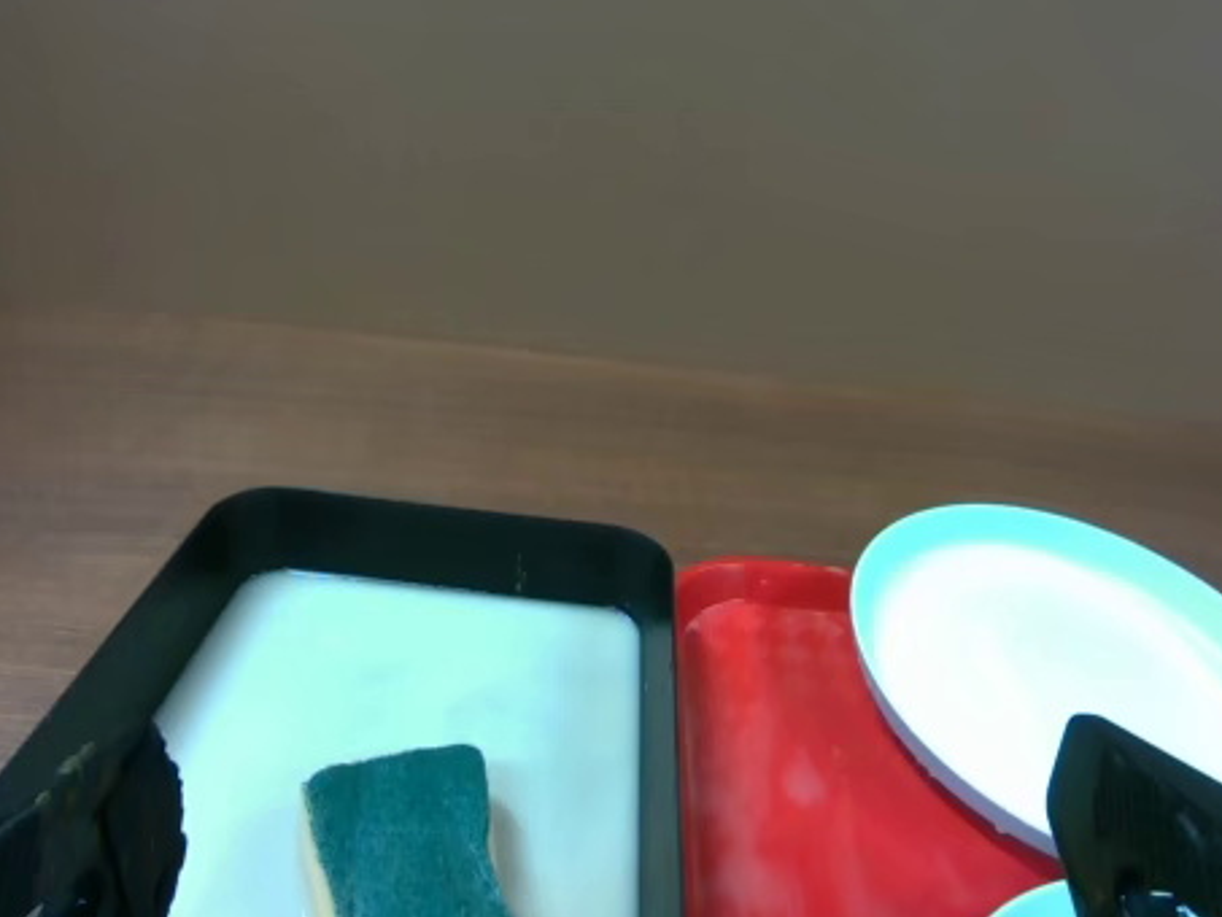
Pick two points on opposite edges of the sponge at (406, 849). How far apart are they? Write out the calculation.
True size ≈ 4.8 cm
Edge pixels: (307, 861), (486, 841)
Apparent size = √((486 - 307)² + (861 - 841)²) = 180 px
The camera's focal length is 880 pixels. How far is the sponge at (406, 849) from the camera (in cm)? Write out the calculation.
Distance from the camera = focal length · true size / apparent size = 880 · 4.8 / 180 = 23.5 cm
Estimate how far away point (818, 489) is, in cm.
49.8
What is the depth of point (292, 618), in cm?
35.0
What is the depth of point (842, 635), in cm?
38.2
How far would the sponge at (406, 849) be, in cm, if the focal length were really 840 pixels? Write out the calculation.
Distance from the camera = focal length · true size / apparent size = 840 · 4.8 / 180 = 22.4 cm
